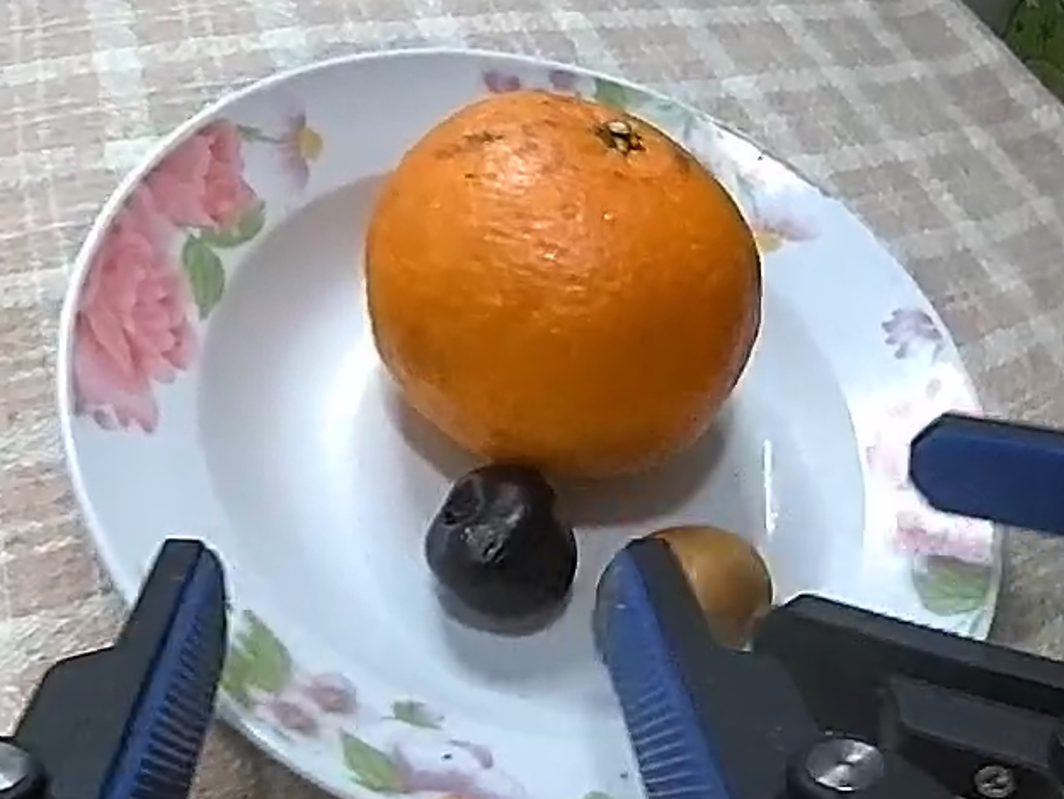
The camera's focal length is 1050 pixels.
Return the name of the smaller real object: the dark round fruit at 499,546 or the orange at 555,261.
=> the dark round fruit
Regarding the picture, is the orange at 555,261 down or up from the dark round fruit at 499,546?
=> up
